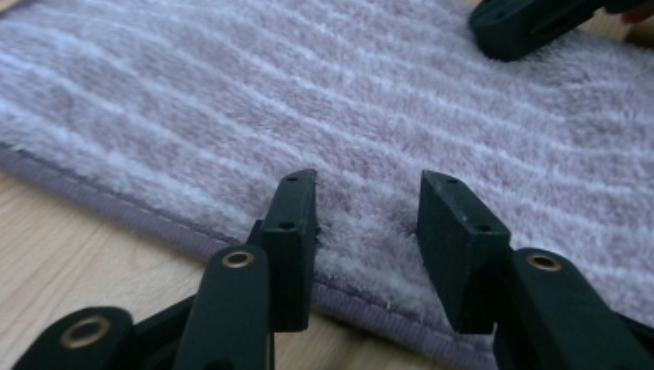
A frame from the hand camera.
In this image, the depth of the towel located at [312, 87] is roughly 133mm.
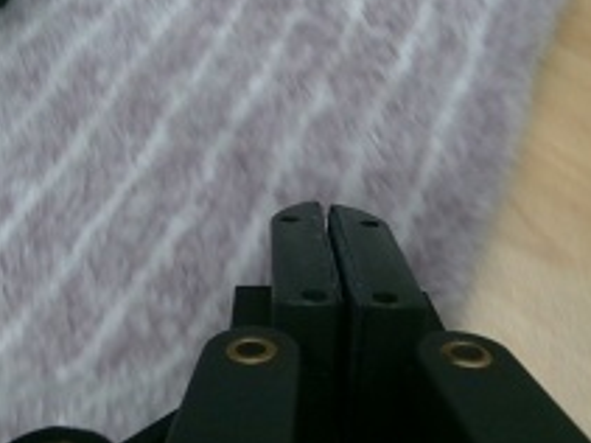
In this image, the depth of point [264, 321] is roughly 80mm.
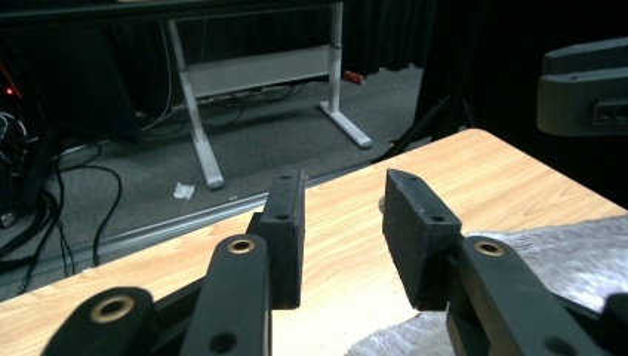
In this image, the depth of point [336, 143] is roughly 1616mm.
